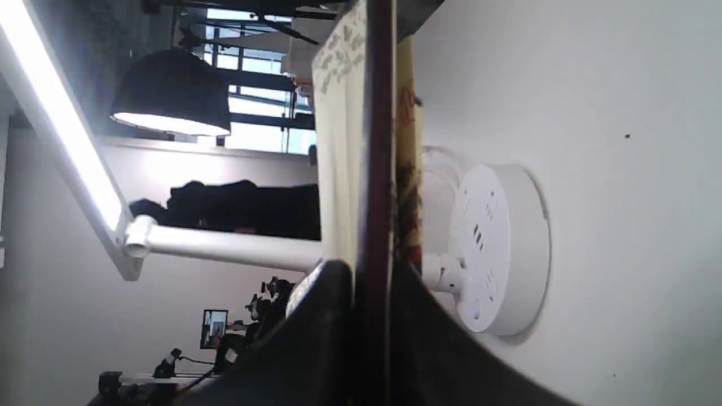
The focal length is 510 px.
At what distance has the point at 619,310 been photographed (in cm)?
30.4

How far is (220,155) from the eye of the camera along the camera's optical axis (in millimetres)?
4610

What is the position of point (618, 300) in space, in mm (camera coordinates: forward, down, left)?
(305, 74, -148)

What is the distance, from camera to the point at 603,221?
1.068 ft

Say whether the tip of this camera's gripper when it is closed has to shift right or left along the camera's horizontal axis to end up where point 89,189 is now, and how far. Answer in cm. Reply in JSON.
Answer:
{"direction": "left", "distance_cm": 19.3}

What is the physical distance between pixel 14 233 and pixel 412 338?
15.882 feet

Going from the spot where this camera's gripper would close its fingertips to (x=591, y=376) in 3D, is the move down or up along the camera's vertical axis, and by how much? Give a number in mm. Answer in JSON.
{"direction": "down", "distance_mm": 97}

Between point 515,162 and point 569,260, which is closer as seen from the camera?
point 569,260

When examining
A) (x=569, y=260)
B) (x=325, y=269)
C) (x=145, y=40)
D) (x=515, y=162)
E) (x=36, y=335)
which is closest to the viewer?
(x=325, y=269)

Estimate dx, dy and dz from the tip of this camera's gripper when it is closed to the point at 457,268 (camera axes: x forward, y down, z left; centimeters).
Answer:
(34.1, 5.5, -8.1)

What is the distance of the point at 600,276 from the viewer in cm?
32.4

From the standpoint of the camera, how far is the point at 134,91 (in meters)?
3.447

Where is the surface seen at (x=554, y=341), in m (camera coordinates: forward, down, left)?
(0.371, 0.120, -0.134)

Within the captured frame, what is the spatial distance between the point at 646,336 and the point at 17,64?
0.364 m

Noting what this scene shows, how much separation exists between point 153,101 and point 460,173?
320.1 centimetres

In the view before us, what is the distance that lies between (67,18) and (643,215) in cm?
547.2

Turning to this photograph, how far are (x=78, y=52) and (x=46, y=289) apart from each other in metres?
2.204

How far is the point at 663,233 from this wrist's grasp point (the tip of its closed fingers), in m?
0.218

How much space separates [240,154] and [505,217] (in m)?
4.412

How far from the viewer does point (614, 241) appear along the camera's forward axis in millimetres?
312

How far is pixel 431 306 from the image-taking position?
9.2 cm

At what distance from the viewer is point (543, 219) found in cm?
39.3

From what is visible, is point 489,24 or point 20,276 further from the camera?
point 20,276

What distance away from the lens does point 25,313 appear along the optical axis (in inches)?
155.59

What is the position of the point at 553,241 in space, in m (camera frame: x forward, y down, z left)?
(0.383, 0.049, -0.139)

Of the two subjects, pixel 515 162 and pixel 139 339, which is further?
pixel 139 339

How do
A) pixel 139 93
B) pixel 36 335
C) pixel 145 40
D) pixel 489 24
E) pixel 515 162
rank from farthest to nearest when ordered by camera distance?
pixel 145 40
pixel 36 335
pixel 139 93
pixel 489 24
pixel 515 162
